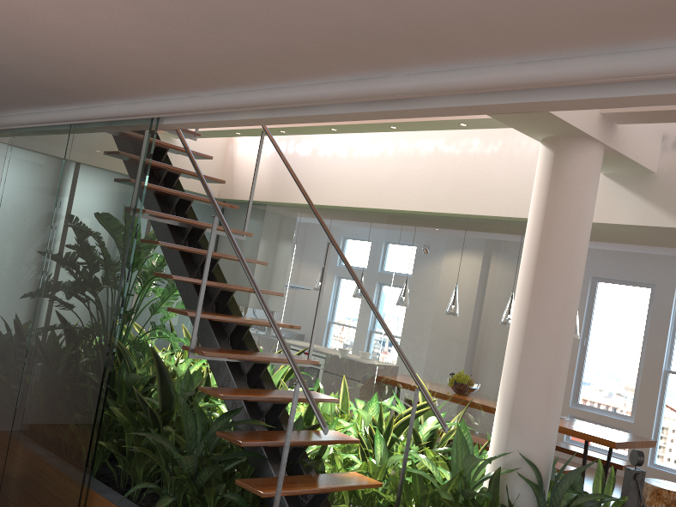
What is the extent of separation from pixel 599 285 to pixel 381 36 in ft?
26.6

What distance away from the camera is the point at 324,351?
6.26m

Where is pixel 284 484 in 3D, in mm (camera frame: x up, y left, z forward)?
(-1038, 241, 3418)

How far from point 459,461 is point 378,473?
0.47 metres

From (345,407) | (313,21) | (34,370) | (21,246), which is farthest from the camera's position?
(345,407)

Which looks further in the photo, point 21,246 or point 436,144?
point 436,144

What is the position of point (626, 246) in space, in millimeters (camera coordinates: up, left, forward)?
(69, -2892, 7568)

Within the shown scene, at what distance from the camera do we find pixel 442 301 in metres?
5.49

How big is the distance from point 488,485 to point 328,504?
2.58ft

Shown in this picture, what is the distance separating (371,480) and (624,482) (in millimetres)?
1937

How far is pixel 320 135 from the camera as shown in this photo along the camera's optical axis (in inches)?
256

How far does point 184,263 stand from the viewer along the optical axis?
14.3 ft

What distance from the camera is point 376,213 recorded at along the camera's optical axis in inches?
240

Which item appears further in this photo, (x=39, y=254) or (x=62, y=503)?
(x=39, y=254)

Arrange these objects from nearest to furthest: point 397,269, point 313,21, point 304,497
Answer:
point 313,21 < point 304,497 < point 397,269

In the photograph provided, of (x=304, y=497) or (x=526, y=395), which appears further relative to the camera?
(x=526, y=395)

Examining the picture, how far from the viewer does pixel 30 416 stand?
4313mm

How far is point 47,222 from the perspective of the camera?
15.0 ft

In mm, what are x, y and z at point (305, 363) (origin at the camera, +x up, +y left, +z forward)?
(-597, 174, 4133)

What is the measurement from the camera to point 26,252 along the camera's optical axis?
4.71 metres

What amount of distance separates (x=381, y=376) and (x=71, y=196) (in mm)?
2645

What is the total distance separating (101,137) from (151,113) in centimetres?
65

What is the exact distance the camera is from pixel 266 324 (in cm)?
417
